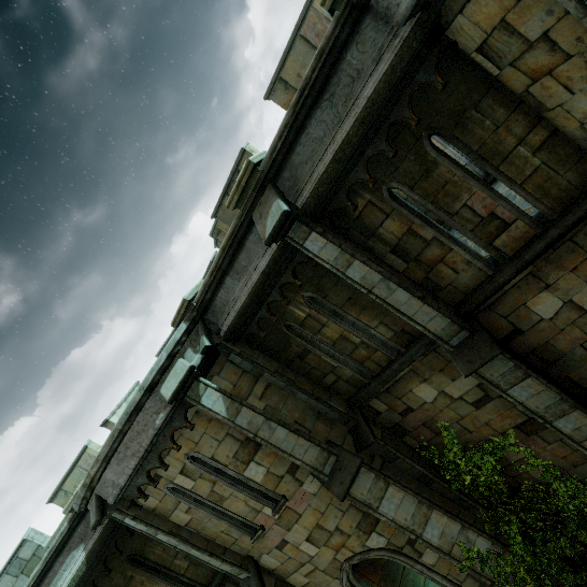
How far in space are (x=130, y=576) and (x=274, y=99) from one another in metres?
13.7

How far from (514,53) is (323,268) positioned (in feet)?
13.7

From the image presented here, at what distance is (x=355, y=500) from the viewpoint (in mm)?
7670

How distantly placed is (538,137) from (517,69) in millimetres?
1075

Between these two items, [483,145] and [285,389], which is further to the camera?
[285,389]

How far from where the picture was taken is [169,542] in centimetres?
859

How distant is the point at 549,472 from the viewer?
7648 millimetres

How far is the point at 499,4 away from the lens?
12.8 feet

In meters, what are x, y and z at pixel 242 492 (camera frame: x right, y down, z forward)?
(-1.20, 4.73, 8.00)

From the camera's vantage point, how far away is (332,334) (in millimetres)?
7716

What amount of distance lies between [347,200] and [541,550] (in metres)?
9.24

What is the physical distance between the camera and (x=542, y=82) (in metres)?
4.42

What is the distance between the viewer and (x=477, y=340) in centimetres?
631

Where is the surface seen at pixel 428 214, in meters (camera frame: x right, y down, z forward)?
(3.67, -2.13, 9.34)

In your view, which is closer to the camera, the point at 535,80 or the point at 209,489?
the point at 535,80

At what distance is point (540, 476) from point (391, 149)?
8.17 meters

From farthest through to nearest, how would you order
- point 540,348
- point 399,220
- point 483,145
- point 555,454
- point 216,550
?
point 216,550 > point 555,454 > point 540,348 > point 399,220 > point 483,145

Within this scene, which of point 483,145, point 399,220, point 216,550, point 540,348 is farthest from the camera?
point 216,550

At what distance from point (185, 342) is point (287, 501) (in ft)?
14.7

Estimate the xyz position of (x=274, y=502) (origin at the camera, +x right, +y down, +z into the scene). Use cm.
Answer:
(-45, 508, 817)

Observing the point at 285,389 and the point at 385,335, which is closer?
the point at 385,335

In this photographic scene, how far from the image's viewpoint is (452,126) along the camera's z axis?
522 centimetres

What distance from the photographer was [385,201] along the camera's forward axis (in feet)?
19.6
